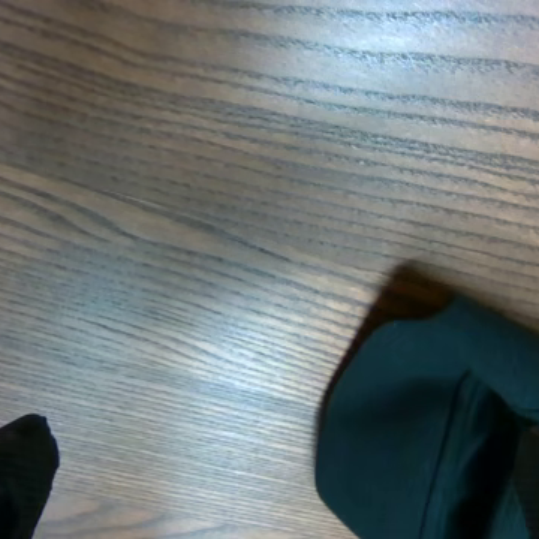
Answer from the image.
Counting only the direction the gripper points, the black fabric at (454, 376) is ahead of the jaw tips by 0.106 m.
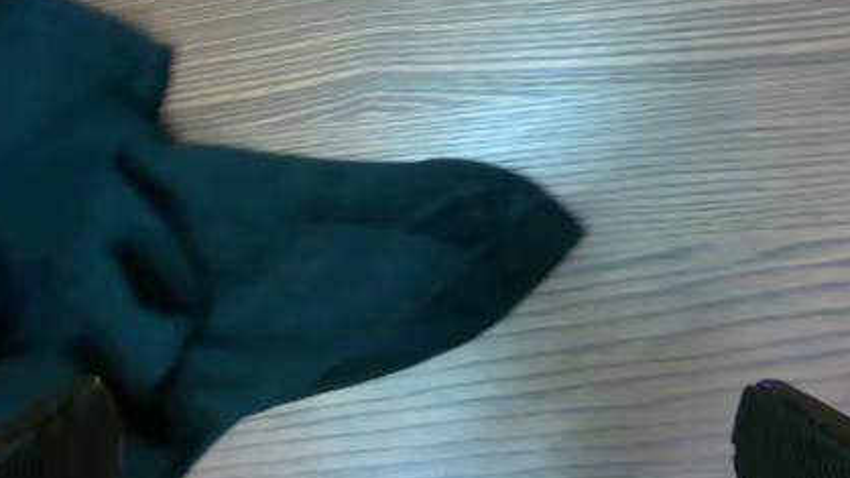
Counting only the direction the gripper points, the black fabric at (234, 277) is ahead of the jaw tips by 0.217 m.
